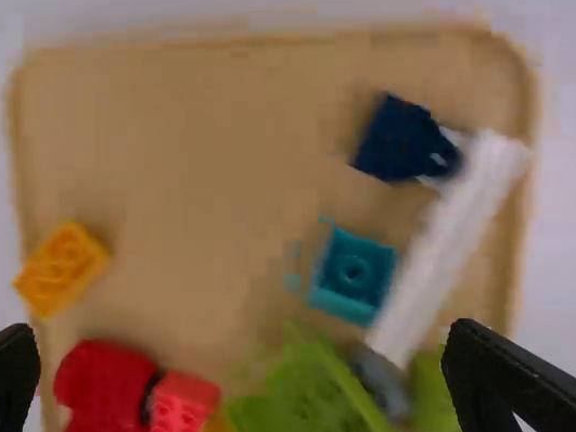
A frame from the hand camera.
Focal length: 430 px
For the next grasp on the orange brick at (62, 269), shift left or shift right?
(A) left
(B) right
A
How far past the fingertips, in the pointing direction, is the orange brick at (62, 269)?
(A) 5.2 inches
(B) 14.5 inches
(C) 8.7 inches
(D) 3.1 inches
A
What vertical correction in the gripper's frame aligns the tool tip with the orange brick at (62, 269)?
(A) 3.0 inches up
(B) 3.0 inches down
B
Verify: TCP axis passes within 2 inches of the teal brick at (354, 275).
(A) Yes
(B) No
B
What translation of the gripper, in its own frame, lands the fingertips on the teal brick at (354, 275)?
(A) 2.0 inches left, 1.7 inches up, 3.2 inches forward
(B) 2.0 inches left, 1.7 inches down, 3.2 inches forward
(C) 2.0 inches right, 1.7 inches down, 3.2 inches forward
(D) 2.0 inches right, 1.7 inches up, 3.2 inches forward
C
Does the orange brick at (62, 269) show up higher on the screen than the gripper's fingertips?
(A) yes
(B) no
A
